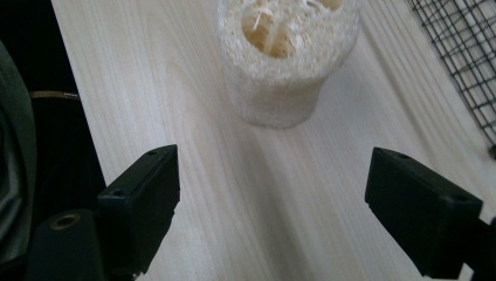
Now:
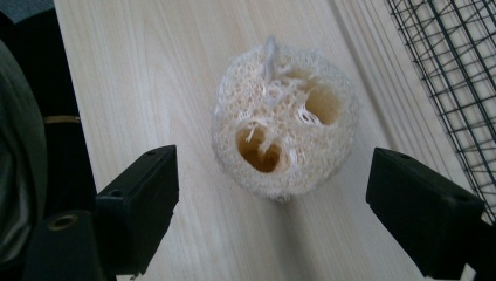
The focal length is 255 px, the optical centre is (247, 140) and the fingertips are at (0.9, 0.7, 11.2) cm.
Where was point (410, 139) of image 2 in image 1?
[405, 68]
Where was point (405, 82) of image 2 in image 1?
[397, 15]
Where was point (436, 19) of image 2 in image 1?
out of view
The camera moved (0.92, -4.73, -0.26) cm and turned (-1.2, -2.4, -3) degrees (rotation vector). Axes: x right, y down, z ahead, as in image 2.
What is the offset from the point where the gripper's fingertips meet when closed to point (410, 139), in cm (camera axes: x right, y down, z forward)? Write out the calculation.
Same point in image 1: (405, 68)
Lens distortion: small
Without the rotation = (405, 68) rotated by (1.2, 2.4, 3) degrees = (425, 69)
Shift in y = 69 - 139 = -70 px
Pixels from centre = 69 - 140 = -71 px
Depth = (focal length * move down - pixels from centre * move ahead) / shift = (255 * (-4.73) - (-71) * (-0.26)) / (-70) = (-1206.15 - 18.46) / (-70) = -1224.61 / (-70) = 17.5 cm
Right of the camera = (x - centre x) * depth / focal length = (410 - 247) * 17.5 / 255 = 11.2 cm
Down from the camera = (y - centre y) * depth / focal length = (139 - 140) * 17.5 / 255 = -0.1 cm
From the fingertips = (right, down, depth) - fingertips = (11.2, -0.1, 17.5) - (0.9, 0.7, 11.2) = (10.3, -0.8, 6.3) cm
Would the fingertips close on that exact spot? no
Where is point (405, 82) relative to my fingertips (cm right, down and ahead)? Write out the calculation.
Same point in image 1: (397, 15)
Lens distortion: small
Without the rotation = (397, 15) rotated by (1.2, 2.4, 3) degrees = (420, 13)
Shift in y = 13 - 82 = -69 px
Pixels from centre = 13 - 140 = -127 px
Depth = (focal length * move down - pixels from centre * move ahead) / shift = (255 * (-4.73) - (-127) * (-0.26)) / (-69) = (-1206.15 - 33.02) / (-69) = -1239.17 / (-69) = 18.0 cm
Right of the camera = (x - centre x) * depth / focal length = (405 - 247) * 18.0 / 255 = 11.2 cm
Down from the camera = (y - centre y) * depth / focal length = (82 - 140) * 18.0 / 255 = -4.1 cm
From the fingertips = (right, down, depth) - fingertips = (11.2, -4.1, 18.0) - (0.9, 0.7, 11.2) = (10.3, -4.8, 6.8) cm
Would the fingertips close on that exact spot? no
